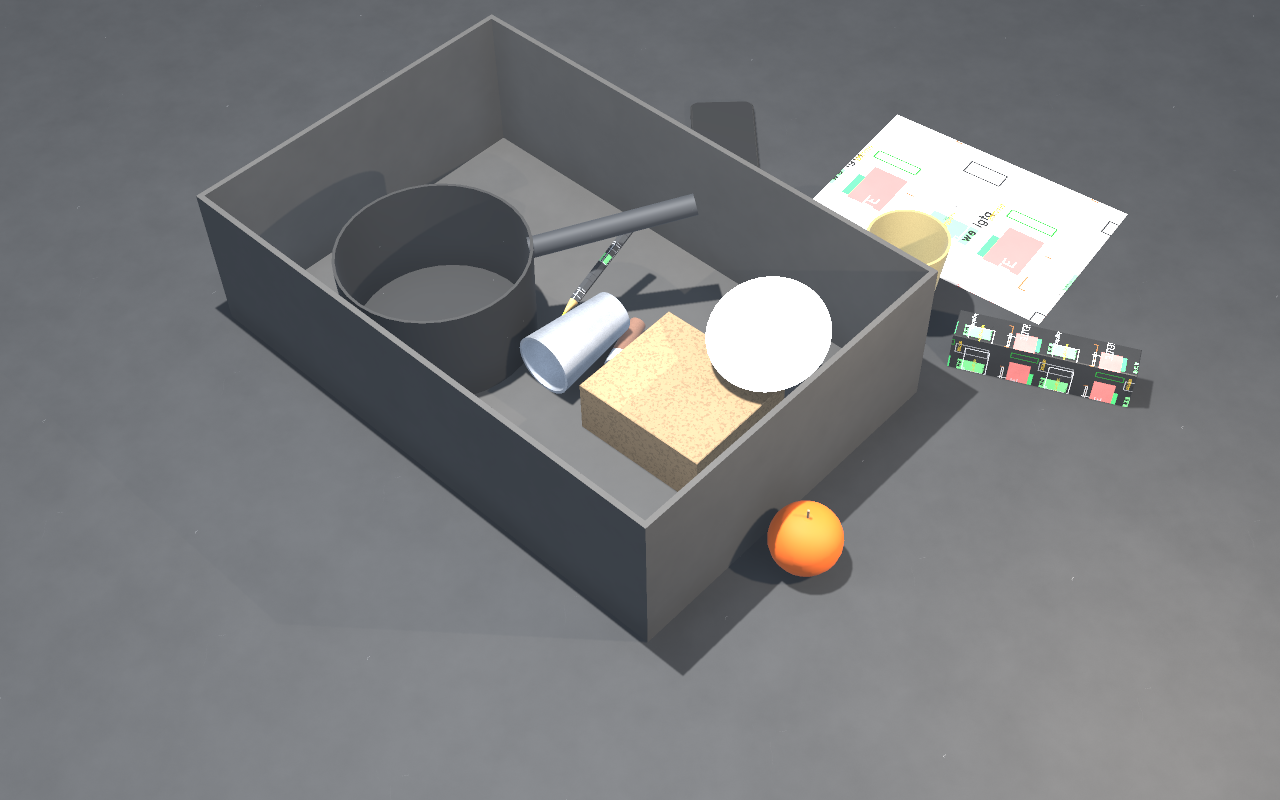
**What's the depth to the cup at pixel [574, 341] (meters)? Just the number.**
1.57

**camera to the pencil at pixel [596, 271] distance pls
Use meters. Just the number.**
1.62

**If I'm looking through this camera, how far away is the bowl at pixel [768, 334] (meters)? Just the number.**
1.55

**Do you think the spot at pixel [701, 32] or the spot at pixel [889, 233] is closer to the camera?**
spot at pixel [889, 233]

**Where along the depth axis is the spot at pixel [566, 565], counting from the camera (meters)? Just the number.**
1.44

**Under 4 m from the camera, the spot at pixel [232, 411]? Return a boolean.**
true

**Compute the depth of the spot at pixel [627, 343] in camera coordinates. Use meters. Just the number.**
1.63

